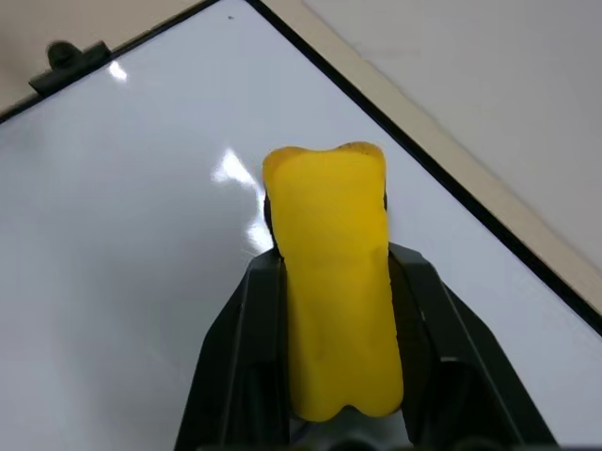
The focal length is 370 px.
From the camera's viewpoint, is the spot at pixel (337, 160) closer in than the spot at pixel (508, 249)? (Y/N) Y
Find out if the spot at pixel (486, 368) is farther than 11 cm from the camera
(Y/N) N
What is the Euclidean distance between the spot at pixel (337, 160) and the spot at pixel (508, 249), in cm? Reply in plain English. Close to 6.7 cm.
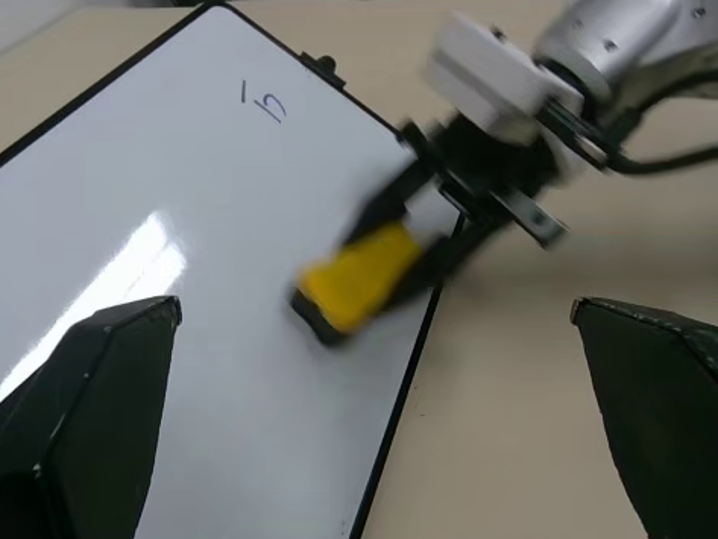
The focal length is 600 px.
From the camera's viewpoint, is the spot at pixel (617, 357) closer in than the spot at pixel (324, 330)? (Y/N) Y
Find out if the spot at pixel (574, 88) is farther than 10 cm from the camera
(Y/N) Y
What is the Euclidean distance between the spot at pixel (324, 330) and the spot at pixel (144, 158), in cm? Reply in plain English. Close to 11.2 cm.
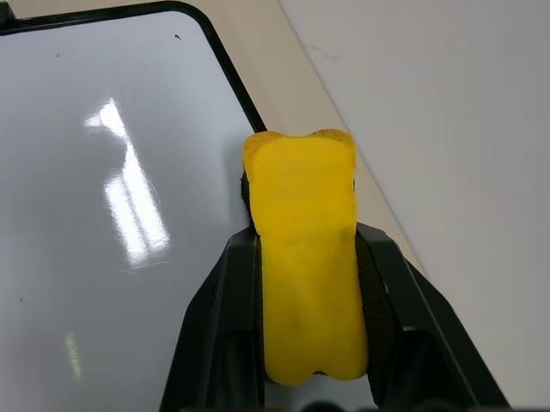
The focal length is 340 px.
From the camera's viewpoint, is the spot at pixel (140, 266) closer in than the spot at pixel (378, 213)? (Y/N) Y
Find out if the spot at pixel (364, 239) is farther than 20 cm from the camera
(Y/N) N
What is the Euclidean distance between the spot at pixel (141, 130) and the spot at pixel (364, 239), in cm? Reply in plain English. Close to 7.4 cm.
